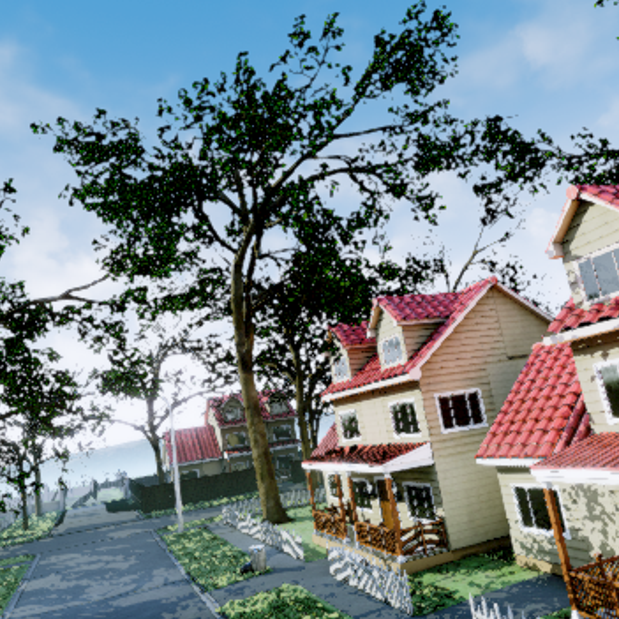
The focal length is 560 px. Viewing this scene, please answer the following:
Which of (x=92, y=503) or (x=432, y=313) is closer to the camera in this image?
(x=432, y=313)

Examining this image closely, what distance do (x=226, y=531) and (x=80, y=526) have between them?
21.1m

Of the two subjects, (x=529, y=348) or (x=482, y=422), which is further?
(x=529, y=348)

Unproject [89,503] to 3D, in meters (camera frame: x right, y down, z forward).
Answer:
(-27.58, 24.19, 71.28)

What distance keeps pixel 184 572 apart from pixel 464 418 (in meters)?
13.9

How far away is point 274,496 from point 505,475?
1773cm

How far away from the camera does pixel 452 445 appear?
20.1 m

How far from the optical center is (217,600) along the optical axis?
19.6m

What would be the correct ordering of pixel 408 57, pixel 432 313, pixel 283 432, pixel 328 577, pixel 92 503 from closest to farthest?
1. pixel 328 577
2. pixel 432 313
3. pixel 408 57
4. pixel 283 432
5. pixel 92 503

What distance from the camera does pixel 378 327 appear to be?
74.5 feet

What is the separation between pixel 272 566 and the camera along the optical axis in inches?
893

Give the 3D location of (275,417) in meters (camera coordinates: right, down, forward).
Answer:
(-3.57, 11.36, 60.31)

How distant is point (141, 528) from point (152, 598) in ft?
68.9

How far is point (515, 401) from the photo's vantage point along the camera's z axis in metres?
18.5

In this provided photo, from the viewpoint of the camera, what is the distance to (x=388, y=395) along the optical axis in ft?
73.3

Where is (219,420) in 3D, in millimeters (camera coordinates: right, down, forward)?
(-9327, 11454, 58824)

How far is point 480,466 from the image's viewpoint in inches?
799

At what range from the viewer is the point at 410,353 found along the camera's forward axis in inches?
823

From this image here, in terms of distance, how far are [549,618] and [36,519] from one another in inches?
2243

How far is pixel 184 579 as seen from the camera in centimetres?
2349

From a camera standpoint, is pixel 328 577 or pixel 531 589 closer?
pixel 531 589

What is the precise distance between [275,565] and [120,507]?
41579 mm

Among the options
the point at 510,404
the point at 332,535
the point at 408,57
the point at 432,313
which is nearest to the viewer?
the point at 510,404
